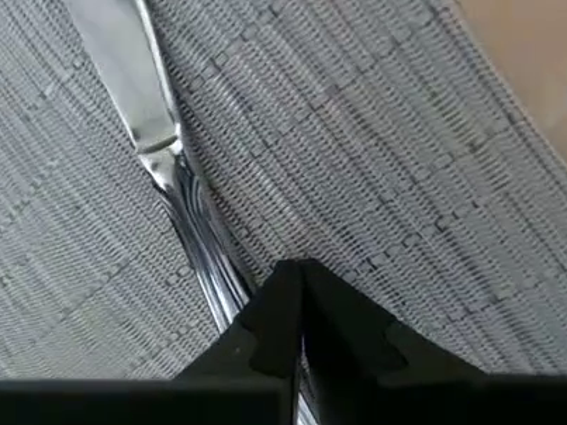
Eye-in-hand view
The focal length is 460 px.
Which is nearer to the camera, would you say: the spot at pixel (427, 379) or the spot at pixel (154, 41)? the spot at pixel (427, 379)
depth of the spot at pixel (26, 158)
(Unit: mm) 110 millimetres
Which is closer to the camera if you compare the spot at pixel (258, 183) and the spot at pixel (116, 308)? the spot at pixel (258, 183)
Distance from the spot at pixel (113, 82) to the spot at pixel (427, 379)? (Unit: mm) 84 millimetres
Depth to the spot at pixel (113, 82), please. (Unit: mm) 98 millimetres
How much distance lies between the spot at pixel (26, 158) and the spot at pixel (154, 41), point to point? (Unit: mm) 47 millimetres
Q: distance between the spot at pixel (258, 183) and the spot at pixel (83, 96)? (Unit: mm) 44 millimetres
